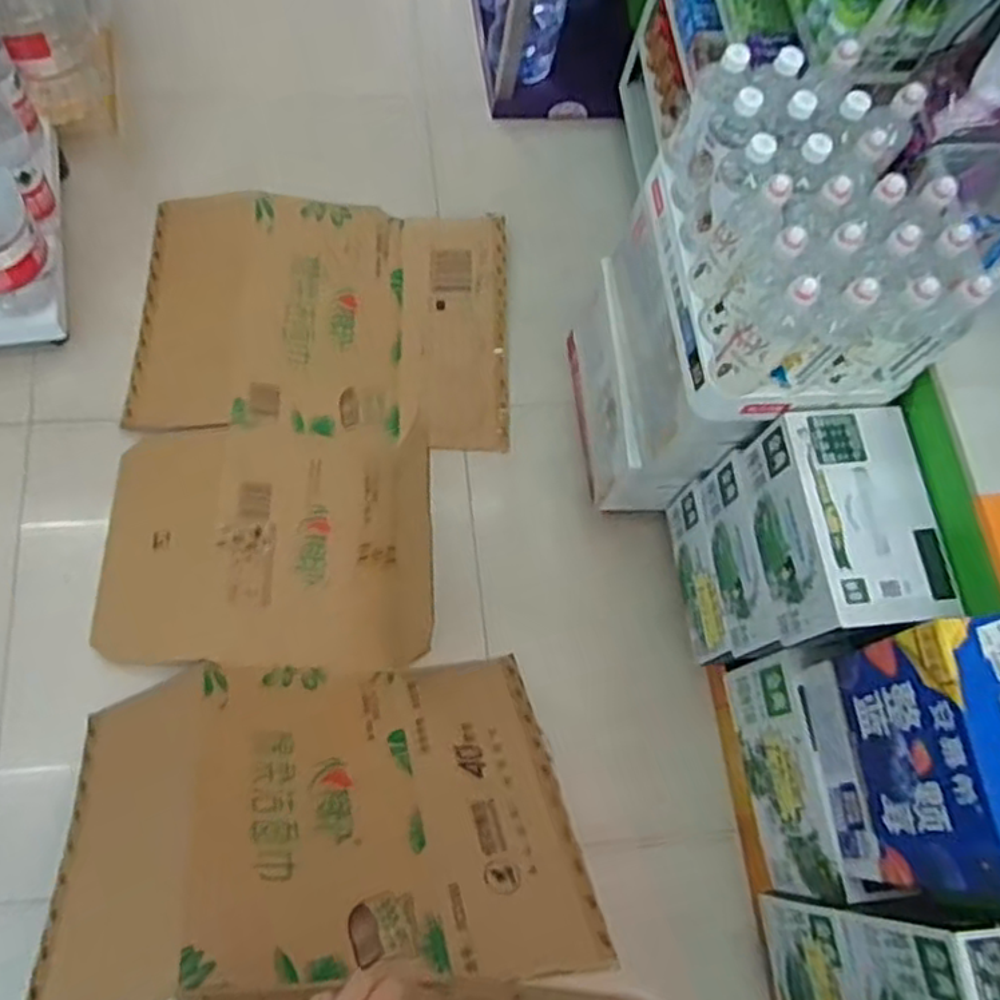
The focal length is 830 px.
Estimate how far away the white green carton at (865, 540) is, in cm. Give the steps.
Edge pixels: (813, 409), (871, 628)
Physical size ≈ 29.4 cm
Size in the image = √((871 - 813)² + (628 - 409)²) = 227 px
Distance = focal length · physical size / size in the image = 830 · 29.4 / 227 = 107.5 cm
